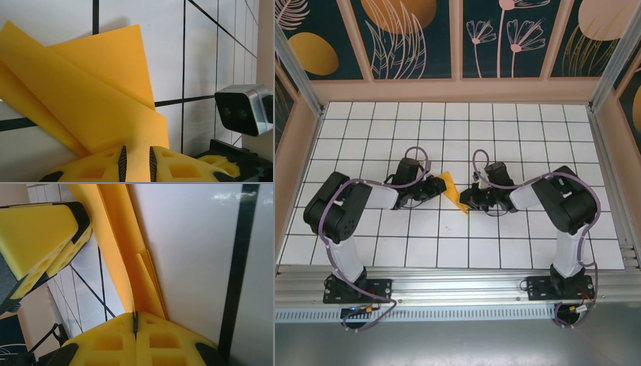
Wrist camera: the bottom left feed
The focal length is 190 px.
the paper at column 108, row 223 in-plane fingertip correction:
1.3cm left / 4.5cm up
